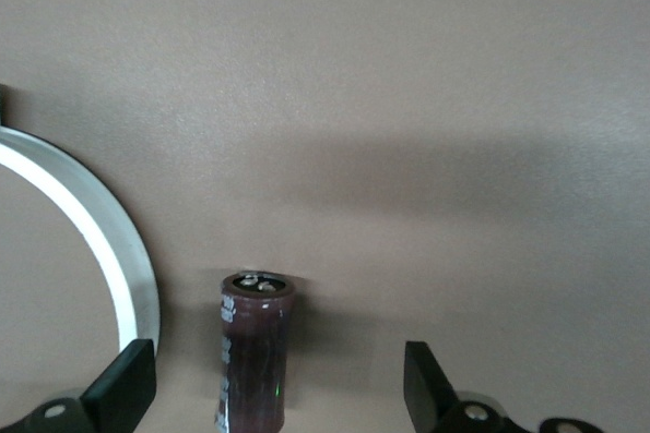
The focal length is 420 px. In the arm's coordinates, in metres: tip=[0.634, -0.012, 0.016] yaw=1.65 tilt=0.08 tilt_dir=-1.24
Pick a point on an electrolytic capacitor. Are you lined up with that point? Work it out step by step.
Electrolytic capacitor: pixel (256, 358)
Where the gripper would land: (279, 364)
Offset right in the image ≈ -0.008 m
Offset up in the image ≈ 0.005 m
Image right, in the arm's axes = (cos(yaw), sin(yaw)) = (cos(1.65), sin(1.65)) = (-0.079, 0.997)
Image up, in the arm's axes = (-sin(yaw), cos(yaw)) = (-0.997, -0.079)
Move = offset right × image right + offset up × image up = -0.008 × (-0.079, 0.997) + 0.005 × (-0.997, -0.079) = (-0.004, -0.008) m
Goal = tip + move = (0.634, -0.012) + (-0.004, -0.008) = (0.630, -0.020) m
Length of the move = √((-0.004)² + (-0.008)²) = 0.009 m
Lined up (within 0.02 m)? 0.009 < 0.02, so yes
